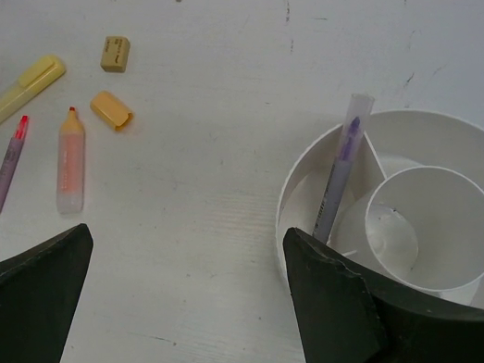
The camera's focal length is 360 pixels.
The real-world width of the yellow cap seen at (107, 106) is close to 24 mm.
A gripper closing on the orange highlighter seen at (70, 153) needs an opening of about 24 mm.
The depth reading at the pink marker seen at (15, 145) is 355 mm.
